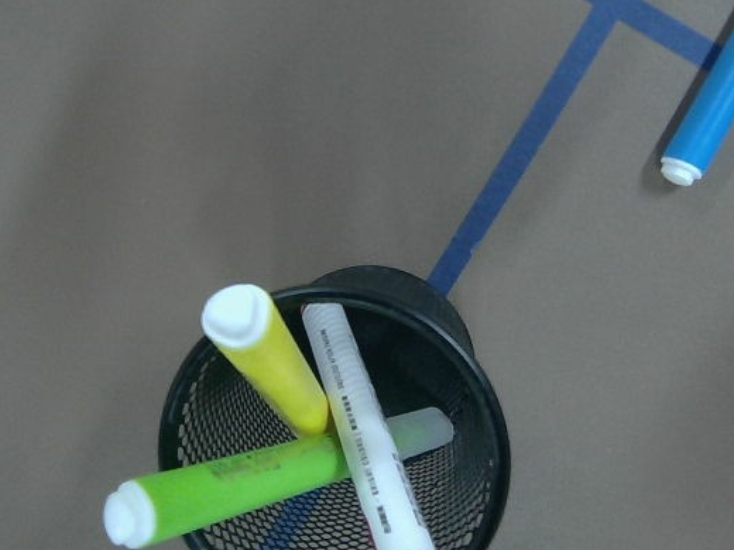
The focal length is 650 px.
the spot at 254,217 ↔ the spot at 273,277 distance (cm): 2.4
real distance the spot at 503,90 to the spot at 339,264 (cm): 9.0
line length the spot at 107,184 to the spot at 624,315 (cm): 20.9
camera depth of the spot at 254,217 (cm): 25.9
